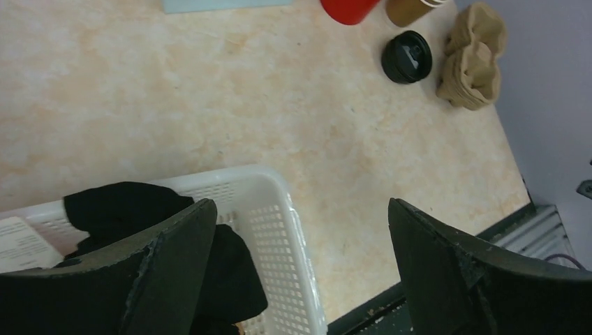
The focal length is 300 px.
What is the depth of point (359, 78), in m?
0.55
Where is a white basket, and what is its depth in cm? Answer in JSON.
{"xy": [247, 188], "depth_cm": 36.8}
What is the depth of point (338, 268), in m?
0.47
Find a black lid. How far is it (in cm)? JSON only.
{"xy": [405, 54], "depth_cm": 56.3}
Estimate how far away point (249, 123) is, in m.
0.46
